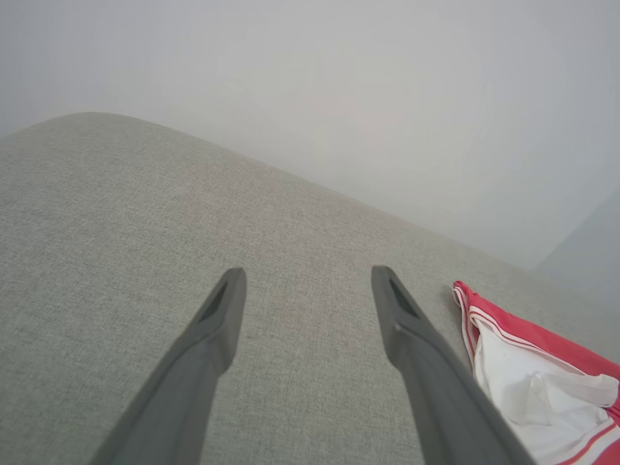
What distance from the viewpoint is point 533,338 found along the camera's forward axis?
305mm

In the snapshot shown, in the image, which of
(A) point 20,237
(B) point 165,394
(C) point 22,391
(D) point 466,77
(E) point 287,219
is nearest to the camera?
(B) point 165,394

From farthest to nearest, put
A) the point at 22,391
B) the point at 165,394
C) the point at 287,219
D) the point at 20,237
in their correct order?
the point at 287,219 > the point at 20,237 > the point at 22,391 > the point at 165,394

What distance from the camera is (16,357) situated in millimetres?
169

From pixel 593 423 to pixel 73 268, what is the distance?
0.420 meters

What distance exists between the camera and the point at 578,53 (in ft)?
1.629

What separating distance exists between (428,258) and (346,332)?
15.7cm

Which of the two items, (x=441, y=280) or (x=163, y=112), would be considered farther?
(x=163, y=112)

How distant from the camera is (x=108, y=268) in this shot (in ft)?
0.732

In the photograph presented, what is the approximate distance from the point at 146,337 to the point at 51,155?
0.755 feet

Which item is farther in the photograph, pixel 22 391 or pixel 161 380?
pixel 22 391

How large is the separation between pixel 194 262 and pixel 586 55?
0.691 m

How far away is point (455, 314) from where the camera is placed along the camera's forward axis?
29.4 cm

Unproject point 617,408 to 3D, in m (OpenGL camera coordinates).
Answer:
(0.281, -0.162, -0.273)

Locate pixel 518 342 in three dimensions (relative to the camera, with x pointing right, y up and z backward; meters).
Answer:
(0.195, -0.103, -0.291)

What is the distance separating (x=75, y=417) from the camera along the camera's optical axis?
0.162 meters

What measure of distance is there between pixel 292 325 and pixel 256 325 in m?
0.027

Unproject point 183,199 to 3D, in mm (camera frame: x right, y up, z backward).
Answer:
(-120, 31, -301)

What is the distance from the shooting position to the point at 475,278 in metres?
0.349

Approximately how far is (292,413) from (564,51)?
2.209 feet

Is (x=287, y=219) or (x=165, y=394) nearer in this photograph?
(x=165, y=394)

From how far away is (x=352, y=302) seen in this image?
0.267m

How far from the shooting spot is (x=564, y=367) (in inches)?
11.30
